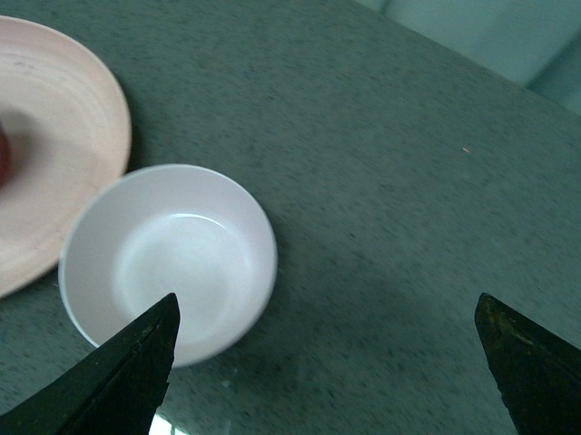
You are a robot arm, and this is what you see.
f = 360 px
Operator: Should the TCP slide left or right to align with the bowl near x=178, y=228?
Robot: left
Operator: Give the lateral move that would center the gripper on the salmon-pink plate near x=65, y=121. Answer in millimeters.
Robot: 186 millimetres left
Operator: How far forward of the tool tip is the bowl near x=178, y=228, along the tool axis (millimeters)?
Robot: 140 millimetres
Operator: Give the along-axis distance from the fingertip plane to the salmon-pink plate near x=65, y=121. Answer in millimeters.
Robot: 207 millimetres
